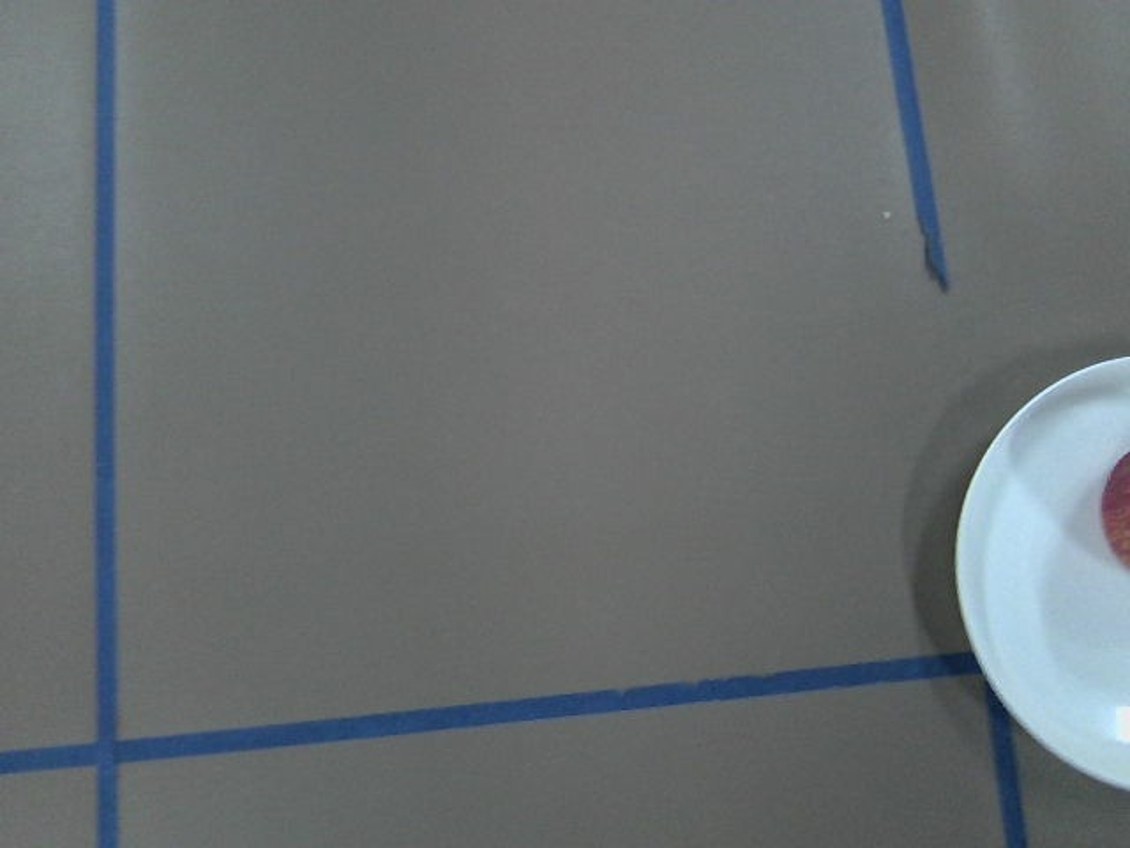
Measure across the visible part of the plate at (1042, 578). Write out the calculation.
Real span ~ 15.3 cm
Edge pixels: (1043, 393), (1043, 742)
Span in pixels = 742 - 393 = 349 px
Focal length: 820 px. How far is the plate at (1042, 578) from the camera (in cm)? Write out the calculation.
Distance = focal length * real span / span in pixels = 820 * 15.3 / 349 = 35.9 cm
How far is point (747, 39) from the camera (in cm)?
41.4
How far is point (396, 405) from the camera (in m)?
0.393
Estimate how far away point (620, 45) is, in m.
0.415
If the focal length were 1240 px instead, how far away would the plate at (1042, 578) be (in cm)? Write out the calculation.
Distance = focal length * real span / span in pixels = 1240 * 15.3 / 349 = 54.4 cm
